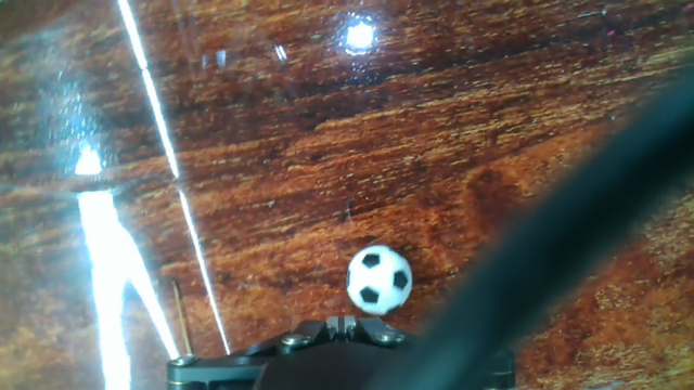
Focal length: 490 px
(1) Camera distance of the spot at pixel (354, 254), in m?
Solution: Roughly 0.285m from the viewpoint.
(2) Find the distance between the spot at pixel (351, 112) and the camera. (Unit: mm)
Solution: 290mm from the camera.
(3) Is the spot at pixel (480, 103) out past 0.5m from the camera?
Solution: no
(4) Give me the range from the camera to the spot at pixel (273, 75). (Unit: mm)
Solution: Depth: 292mm.
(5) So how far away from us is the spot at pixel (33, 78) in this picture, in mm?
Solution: It's about 293mm away.
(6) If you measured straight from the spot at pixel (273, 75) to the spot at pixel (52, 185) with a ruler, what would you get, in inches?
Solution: Close to 5.7in.
